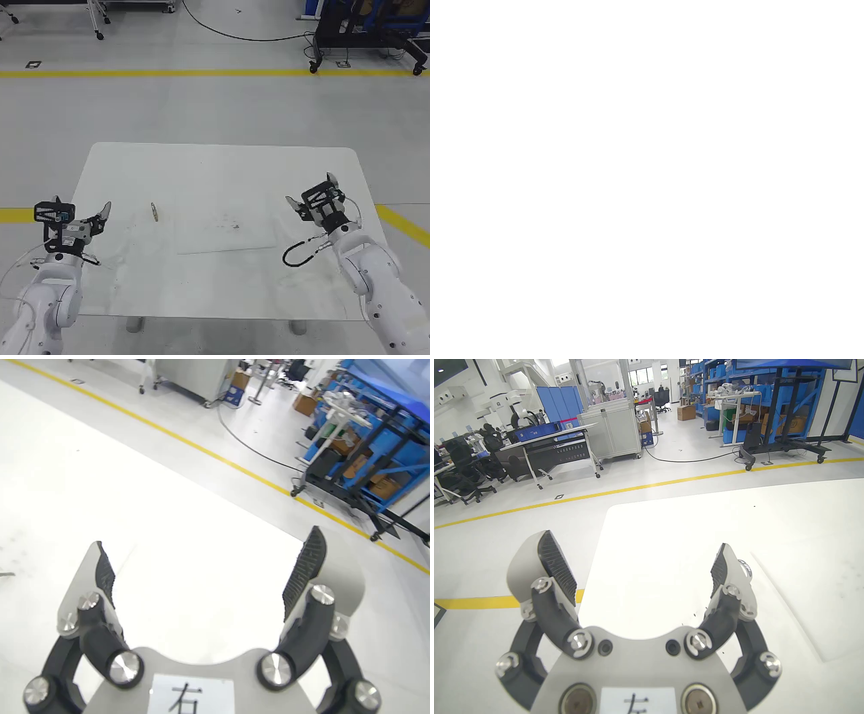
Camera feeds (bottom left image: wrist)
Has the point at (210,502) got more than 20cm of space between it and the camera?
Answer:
Yes
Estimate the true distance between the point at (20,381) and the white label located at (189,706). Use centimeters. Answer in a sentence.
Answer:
The distance of the point at (20,381) from the white label located at (189,706) is about 285.0cm.
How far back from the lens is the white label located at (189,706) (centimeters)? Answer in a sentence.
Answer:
The distance between the lens and the white label located at (189,706) is 4.9cm.
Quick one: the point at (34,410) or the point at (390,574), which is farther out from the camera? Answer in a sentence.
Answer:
For the point at (390,574) versus the point at (34,410), the deeper object is the point at (390,574).
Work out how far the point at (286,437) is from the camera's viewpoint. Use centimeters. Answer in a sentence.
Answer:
The distance from the camera to the point at (286,437) is 308.9cm.
